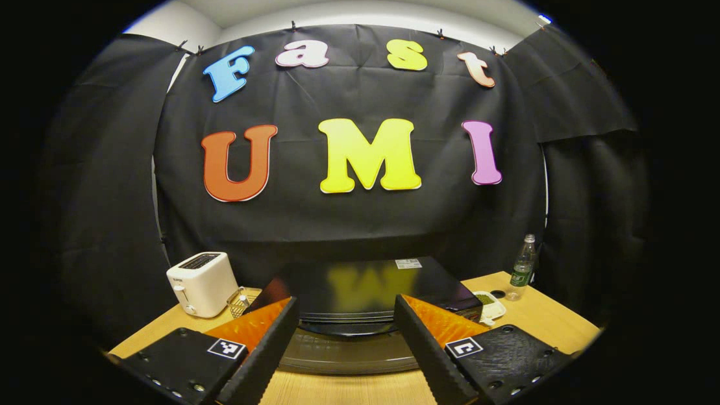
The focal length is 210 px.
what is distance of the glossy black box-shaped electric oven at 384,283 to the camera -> Somewhere near 29.6 cm.
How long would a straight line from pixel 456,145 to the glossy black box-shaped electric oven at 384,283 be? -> Approximately 59.1 cm.
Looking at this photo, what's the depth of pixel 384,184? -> I'd say 63.5 cm.
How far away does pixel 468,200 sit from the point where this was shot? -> It's about 65.1 cm away.
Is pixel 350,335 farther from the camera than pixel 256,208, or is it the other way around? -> Probably pixel 256,208.
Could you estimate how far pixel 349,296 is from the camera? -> 26.3 cm.
